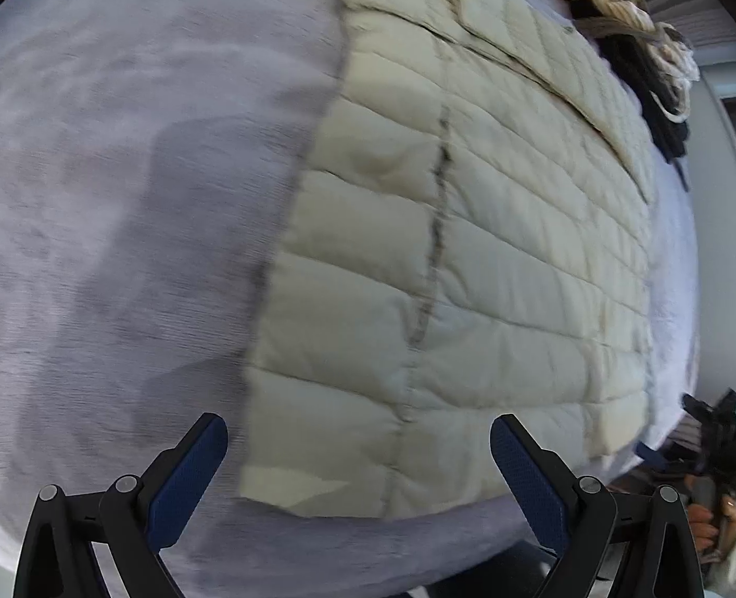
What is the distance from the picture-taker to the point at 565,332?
0.16m

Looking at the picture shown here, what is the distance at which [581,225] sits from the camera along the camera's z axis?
180 mm

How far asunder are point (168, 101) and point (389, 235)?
0.432 feet

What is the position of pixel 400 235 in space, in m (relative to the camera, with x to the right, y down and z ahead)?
(0.012, -0.023, 0.115)

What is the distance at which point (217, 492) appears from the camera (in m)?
0.12

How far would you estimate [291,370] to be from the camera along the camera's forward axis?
95 millimetres

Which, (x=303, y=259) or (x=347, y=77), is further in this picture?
(x=347, y=77)

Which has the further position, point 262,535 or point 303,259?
point 262,535

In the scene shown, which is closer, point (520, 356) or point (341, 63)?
point (520, 356)

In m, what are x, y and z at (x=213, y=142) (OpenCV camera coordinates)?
(-0.073, -0.077, 0.129)

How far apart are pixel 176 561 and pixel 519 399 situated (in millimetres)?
194

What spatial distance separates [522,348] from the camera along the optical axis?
0.14 metres

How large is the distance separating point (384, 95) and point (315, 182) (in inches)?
2.37

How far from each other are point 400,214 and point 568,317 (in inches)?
4.60

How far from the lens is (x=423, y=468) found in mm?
109

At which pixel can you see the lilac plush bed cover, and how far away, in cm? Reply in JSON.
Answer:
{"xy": [94, 228], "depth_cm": 10.4}

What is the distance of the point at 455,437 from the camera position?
4.55 inches

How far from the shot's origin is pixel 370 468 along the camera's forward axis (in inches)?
3.97
